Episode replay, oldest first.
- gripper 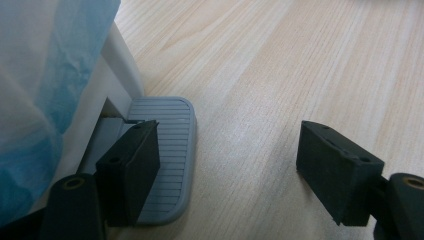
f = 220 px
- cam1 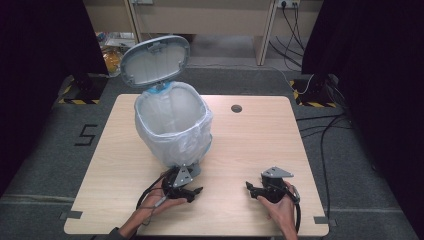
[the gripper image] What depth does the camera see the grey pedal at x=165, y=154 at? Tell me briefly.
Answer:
Estimated at 113 millimetres.
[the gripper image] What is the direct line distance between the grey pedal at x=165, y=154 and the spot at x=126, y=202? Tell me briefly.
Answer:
Around 48 millimetres, point to point.
